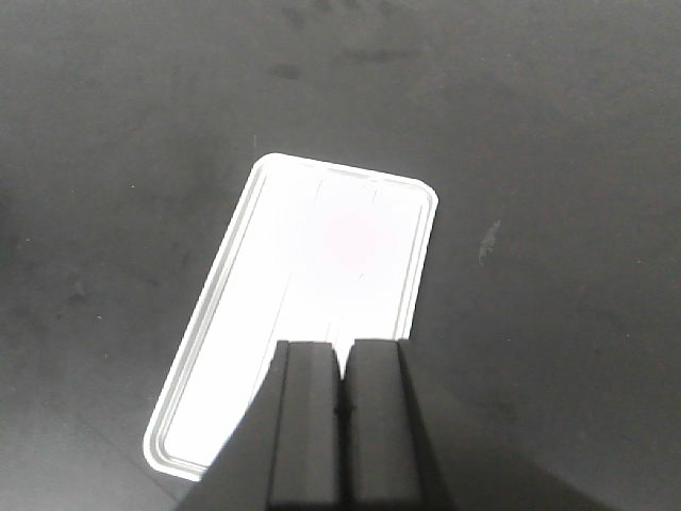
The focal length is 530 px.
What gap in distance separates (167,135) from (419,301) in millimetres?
261

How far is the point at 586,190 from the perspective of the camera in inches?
16.27

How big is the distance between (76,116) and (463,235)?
35.5 centimetres

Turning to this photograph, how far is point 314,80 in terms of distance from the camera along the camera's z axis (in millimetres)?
483

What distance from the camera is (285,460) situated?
7.4 cm

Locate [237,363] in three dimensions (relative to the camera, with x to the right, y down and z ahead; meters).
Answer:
(-0.069, 0.085, 0.355)

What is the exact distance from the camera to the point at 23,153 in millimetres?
457

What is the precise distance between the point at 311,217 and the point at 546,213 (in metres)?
0.180

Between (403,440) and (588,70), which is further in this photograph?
(588,70)

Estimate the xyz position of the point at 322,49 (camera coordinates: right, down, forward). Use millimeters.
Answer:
(-16, -179, 502)

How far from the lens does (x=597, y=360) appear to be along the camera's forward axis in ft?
1.149

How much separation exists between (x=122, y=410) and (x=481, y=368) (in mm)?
238

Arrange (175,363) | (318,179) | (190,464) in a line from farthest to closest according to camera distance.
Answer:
(318,179) → (175,363) → (190,464)

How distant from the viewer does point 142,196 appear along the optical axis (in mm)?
431

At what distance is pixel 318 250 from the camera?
0.394m

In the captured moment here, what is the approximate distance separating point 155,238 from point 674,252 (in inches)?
15.19

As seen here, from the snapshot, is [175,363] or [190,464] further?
[175,363]

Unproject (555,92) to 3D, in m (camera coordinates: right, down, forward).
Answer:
(0.189, -0.128, 0.463)

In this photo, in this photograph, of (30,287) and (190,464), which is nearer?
(190,464)

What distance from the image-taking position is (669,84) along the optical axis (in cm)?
46.1

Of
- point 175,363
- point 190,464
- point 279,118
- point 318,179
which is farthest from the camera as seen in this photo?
point 279,118

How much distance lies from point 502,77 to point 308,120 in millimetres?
179

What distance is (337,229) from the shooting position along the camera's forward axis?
40.2 centimetres
